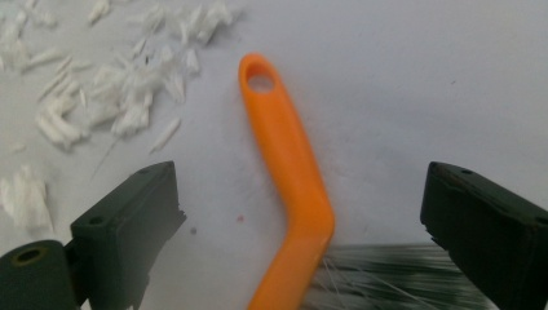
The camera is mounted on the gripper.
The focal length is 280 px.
Question: i need the depth for the bent brush handle located at (291, 162)
Report lengths in m. Digits only.
Answer: 0.133

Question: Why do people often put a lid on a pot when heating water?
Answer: A lid traps heat and steam, so the water boils sooner.

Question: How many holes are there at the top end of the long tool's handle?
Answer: One hole

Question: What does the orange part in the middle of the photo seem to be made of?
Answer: Smooth plastic

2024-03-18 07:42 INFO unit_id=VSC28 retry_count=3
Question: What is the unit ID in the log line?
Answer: The unit ID in the log line is VSC28.

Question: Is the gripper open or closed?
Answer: It's open

